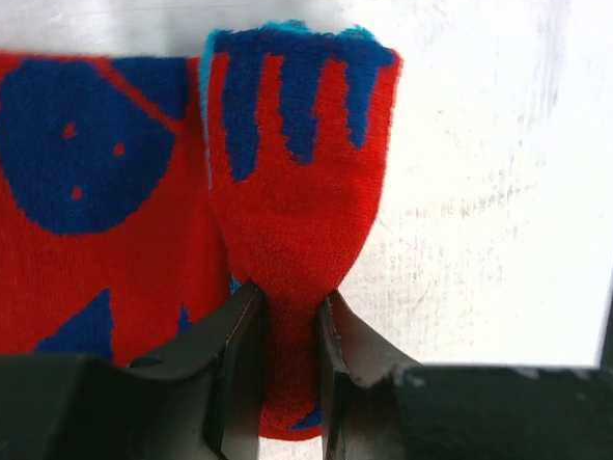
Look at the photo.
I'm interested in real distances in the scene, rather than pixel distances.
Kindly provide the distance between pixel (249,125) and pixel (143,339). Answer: The distance is about 0.090 metres.
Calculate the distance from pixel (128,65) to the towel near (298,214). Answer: 0.074 metres or so.
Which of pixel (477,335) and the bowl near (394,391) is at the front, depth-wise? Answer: There isn't a bowl in this view.
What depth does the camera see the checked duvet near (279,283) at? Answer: I can't tell, because I don't see any checked duvet.
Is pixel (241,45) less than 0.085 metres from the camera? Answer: No.
